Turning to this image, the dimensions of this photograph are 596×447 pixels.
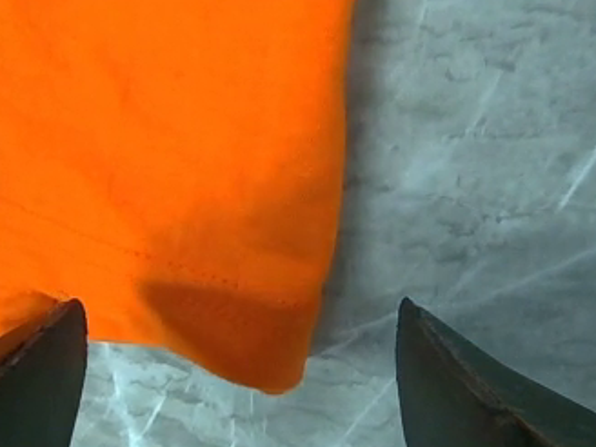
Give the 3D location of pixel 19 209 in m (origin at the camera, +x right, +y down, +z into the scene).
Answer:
(-0.067, -0.003, 0.169)

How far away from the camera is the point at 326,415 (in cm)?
18.0

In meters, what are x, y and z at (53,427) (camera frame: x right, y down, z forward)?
(-0.043, 0.036, 0.124)

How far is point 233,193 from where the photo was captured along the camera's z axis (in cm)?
14.7

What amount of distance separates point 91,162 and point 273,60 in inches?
1.94

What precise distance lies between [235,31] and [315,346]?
7.7 cm

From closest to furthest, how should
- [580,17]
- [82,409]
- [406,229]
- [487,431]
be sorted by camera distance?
[487,431], [580,17], [406,229], [82,409]

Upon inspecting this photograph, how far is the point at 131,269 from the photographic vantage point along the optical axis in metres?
0.161

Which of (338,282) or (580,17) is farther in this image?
(338,282)

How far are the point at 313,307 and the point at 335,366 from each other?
0.088 ft

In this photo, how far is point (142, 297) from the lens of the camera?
16.3 cm

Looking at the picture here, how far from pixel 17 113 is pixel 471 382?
116 millimetres

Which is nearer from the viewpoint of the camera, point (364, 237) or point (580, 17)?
point (580, 17)

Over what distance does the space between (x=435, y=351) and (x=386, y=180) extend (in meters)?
0.046

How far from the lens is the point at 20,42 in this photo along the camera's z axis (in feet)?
0.504

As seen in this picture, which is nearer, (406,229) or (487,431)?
(487,431)

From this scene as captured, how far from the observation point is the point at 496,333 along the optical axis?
157mm

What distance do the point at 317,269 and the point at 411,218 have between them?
2.3 centimetres

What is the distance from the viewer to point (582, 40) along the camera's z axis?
0.426 ft

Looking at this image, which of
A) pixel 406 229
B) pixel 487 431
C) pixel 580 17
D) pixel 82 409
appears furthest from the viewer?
pixel 82 409

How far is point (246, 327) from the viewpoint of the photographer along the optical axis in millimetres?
156

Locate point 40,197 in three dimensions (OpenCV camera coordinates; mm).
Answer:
(-60, -6, 165)

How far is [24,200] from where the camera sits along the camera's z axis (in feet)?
0.548
